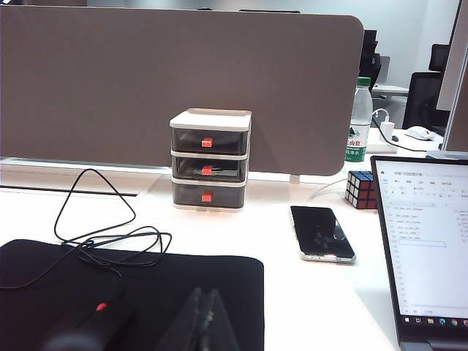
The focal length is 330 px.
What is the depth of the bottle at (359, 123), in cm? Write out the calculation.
Physical size: about 20.9 cm
Edge pixels: (354, 162), (367, 77)
Size in the image = sqrt((367 - 354)^2 + (162 - 77)^2) = 86 px
Depth = focal length * physical size / size in the image = 330 * 20.9 / 86 = 80.2 cm
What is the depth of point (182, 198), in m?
0.588
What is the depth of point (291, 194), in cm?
67.1
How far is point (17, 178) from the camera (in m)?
0.700
